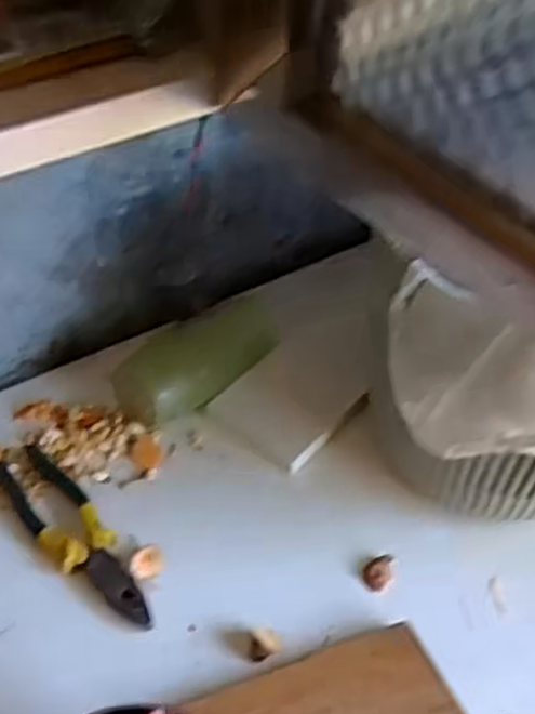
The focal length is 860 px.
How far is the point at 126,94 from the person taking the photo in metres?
0.349

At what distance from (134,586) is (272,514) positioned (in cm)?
14.3

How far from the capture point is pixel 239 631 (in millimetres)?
623

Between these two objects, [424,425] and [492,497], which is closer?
[424,425]

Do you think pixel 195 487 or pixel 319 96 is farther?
pixel 195 487

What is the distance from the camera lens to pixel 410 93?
2.113 ft

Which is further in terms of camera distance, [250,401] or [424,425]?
[250,401]

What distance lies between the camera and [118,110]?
0.346 meters

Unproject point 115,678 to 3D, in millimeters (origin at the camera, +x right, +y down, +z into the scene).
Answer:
(-112, 237, 614)

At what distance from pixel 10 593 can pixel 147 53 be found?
0.450 meters

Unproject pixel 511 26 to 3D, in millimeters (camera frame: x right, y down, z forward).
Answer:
(137, -186, 512)

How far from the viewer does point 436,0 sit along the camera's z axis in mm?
489

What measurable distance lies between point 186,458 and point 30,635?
201mm

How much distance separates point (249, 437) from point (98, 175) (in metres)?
0.261

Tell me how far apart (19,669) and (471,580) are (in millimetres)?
353

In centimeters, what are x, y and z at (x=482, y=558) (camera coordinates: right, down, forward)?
(17.0, 16.0, 68.6)

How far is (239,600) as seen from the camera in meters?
0.711

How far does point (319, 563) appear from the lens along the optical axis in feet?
2.353

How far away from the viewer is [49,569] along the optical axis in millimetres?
661

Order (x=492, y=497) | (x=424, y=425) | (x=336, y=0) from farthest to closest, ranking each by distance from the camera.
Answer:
(x=492, y=497) → (x=424, y=425) → (x=336, y=0)

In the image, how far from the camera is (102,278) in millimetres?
785

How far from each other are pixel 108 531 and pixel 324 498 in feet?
0.609

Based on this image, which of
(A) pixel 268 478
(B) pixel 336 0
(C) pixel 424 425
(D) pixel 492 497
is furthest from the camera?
(A) pixel 268 478
